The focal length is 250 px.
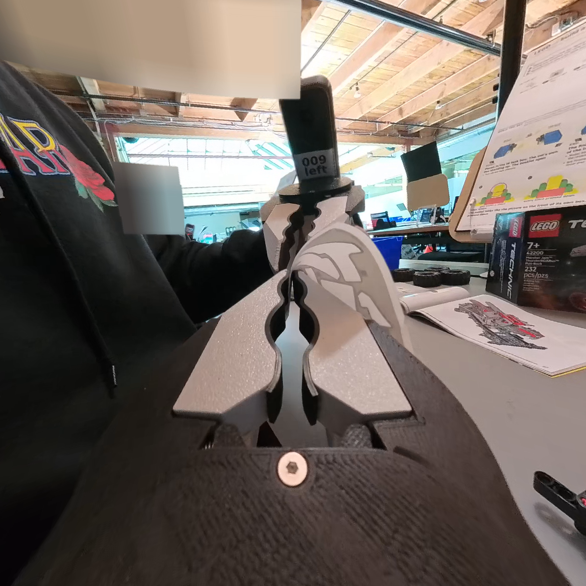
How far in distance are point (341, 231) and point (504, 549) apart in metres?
0.097

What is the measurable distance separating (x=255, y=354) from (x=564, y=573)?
0.160 m

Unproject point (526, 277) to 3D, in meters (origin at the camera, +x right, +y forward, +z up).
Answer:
(0.345, 0.372, 0.023)

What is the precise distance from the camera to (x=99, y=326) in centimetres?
17.7

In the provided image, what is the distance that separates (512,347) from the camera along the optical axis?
275 mm

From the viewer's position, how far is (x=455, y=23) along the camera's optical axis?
3.648m

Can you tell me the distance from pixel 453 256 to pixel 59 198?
2577mm

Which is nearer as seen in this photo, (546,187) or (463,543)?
(463,543)

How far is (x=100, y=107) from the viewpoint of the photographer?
163.08 inches

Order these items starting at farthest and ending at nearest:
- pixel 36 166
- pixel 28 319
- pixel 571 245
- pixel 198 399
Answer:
pixel 571 245, pixel 36 166, pixel 28 319, pixel 198 399

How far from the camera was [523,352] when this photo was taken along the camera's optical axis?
0.859 ft

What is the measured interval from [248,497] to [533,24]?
22.118ft

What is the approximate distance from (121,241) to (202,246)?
14.8 cm

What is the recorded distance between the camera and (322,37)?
11.764 ft

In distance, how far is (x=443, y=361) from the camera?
0.866 ft

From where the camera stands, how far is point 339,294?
0.388 feet

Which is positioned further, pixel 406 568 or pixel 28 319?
pixel 28 319

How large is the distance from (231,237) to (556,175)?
575mm

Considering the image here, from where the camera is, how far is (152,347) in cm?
21.8

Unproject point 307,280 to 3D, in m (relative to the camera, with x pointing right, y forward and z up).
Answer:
(0.007, 0.118, 0.006)

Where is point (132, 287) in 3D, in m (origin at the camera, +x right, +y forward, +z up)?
(-0.139, 0.218, 0.005)

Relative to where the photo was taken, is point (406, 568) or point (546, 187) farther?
point (546, 187)

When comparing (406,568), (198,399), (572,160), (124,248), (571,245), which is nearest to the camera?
(406,568)
